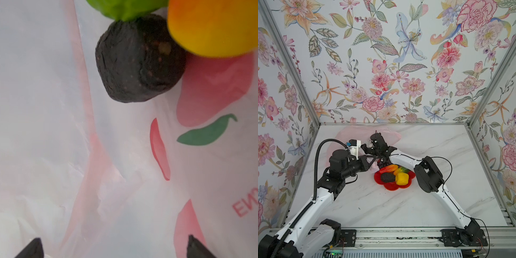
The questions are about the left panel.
For the fingers to line up with the dark avocado at (140, 58), the hand should shift 1.5 centimetres right.
In gripper coordinates, the vertical delta from the gripper's pointing axis to the dark avocado at (140, 58) is 8.5 centimetres up.
The estimated depth of the dark avocado at (140, 58) from the camera is 10.7 centimetres.
